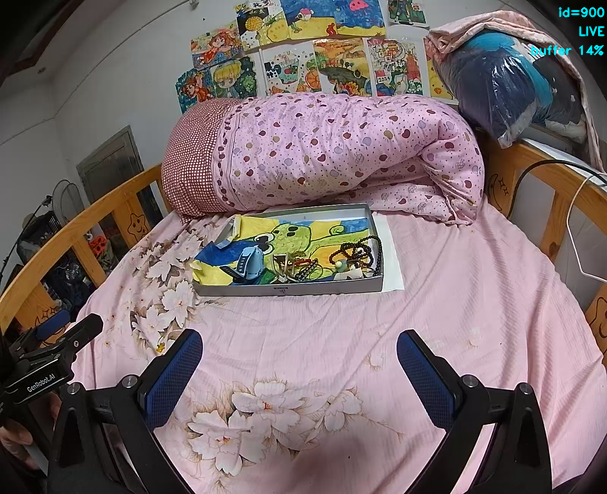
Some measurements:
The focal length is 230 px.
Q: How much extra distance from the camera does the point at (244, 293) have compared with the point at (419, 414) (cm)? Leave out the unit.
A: 20.8
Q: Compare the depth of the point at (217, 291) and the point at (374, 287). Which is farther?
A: point at (217, 291)
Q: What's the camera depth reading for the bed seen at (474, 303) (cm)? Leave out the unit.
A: 27.5
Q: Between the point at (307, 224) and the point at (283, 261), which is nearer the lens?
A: point at (283, 261)
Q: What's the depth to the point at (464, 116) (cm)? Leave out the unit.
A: 38.4
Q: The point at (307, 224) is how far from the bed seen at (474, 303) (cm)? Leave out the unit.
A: 40.2
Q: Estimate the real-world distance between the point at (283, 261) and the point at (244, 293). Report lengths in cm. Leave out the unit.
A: 9.0
